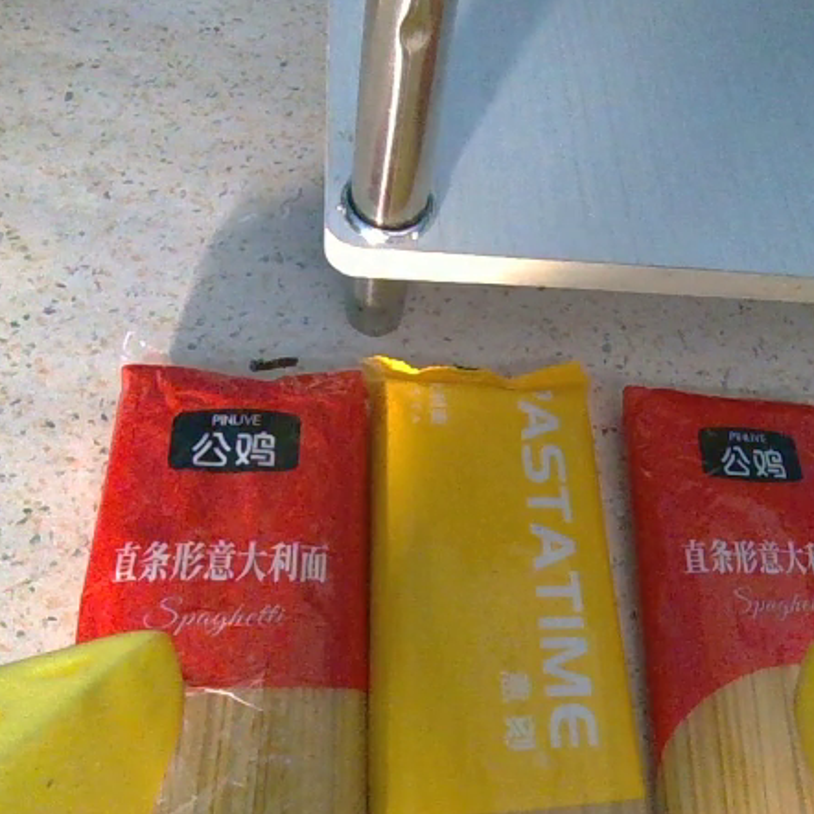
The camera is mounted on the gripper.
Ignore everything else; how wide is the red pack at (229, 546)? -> Best guess: 3.2 inches.
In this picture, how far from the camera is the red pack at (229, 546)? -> Depth: 8.4 inches.
